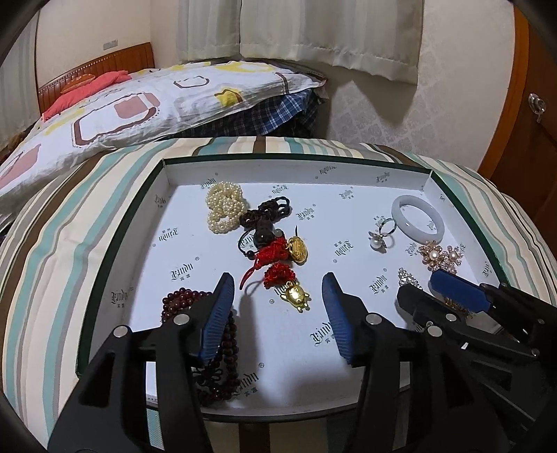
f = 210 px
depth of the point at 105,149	33.7 cm
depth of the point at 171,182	21.2 cm
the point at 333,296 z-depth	9.8 cm
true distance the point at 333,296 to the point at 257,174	15.5 cm
